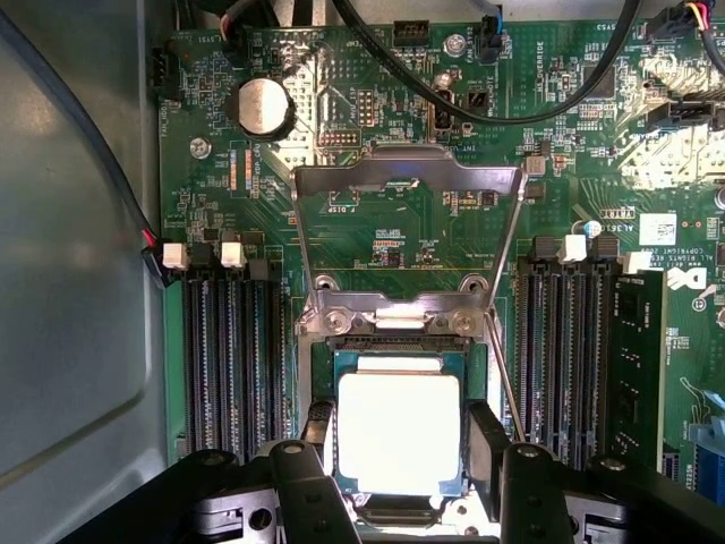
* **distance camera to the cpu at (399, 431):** 15.2cm.
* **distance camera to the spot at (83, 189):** 12.8cm.
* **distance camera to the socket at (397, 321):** 16.1cm.
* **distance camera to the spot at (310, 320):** 16.4cm.
